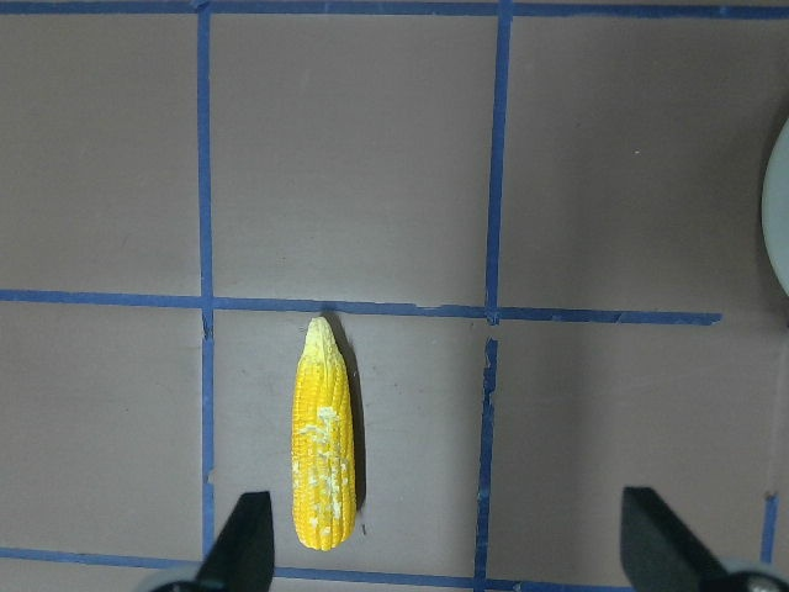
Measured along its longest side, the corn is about 7.4in.
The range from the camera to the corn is 17.9in.
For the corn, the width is 1.9in.
